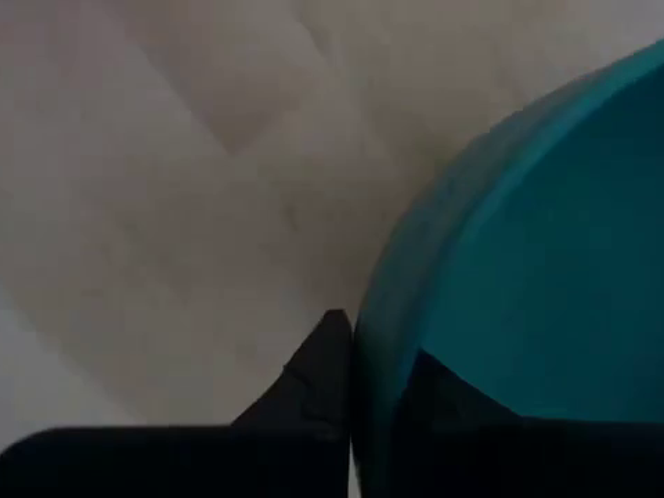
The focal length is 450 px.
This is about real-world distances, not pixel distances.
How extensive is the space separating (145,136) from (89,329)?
0.234 ft

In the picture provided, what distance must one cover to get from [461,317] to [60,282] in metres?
0.131

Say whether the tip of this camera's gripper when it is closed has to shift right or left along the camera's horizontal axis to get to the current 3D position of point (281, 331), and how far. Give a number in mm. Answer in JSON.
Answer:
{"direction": "left", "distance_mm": 24}

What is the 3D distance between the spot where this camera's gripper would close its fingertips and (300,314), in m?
0.064

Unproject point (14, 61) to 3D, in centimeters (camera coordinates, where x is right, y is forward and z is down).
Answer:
(-9.7, 13.1, -5.7)

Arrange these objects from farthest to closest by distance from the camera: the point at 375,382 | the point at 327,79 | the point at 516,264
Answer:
the point at 327,79 > the point at 516,264 > the point at 375,382

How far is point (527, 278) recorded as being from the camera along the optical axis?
0.435 feet

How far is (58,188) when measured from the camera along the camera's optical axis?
0.142 meters

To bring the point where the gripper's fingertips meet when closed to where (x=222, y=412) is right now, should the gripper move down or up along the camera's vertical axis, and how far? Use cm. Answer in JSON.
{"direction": "down", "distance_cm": 4.5}

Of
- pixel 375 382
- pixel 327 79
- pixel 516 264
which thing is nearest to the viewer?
pixel 375 382

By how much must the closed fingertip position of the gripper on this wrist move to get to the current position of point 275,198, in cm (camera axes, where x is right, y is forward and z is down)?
(-2.4, 4.9, -3.7)

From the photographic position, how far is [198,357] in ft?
0.543

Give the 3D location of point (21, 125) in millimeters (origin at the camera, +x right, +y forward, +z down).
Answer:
(-98, 135, -39)

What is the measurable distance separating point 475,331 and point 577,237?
0.040 meters

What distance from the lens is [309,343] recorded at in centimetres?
8.3

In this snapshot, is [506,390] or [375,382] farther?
[506,390]

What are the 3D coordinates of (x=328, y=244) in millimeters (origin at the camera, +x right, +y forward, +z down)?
(-2, 167, -2)

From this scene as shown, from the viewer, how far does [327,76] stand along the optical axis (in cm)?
15.3

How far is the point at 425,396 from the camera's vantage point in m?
0.064

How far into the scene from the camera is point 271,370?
17.3 cm

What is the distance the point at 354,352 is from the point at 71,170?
0.115m

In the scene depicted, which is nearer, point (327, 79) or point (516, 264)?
point (516, 264)

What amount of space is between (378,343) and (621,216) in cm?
9.5

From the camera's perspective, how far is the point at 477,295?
127 mm

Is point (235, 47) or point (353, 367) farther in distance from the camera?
point (235, 47)

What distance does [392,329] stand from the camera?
80 mm

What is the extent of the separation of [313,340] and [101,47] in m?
0.117
